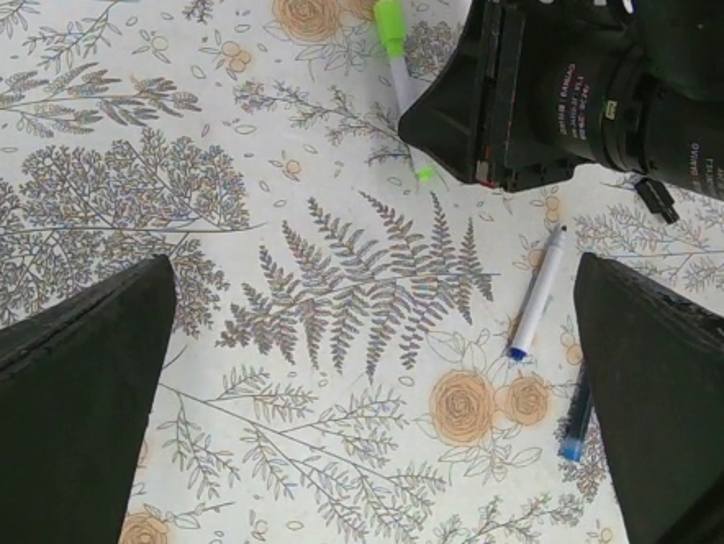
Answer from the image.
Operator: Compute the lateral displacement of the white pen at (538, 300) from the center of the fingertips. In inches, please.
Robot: right: 4 in
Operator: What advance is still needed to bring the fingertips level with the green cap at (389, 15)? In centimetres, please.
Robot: 25 cm
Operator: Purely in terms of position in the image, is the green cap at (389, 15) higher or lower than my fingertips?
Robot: higher
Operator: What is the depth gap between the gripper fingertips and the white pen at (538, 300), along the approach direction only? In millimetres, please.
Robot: 130 mm
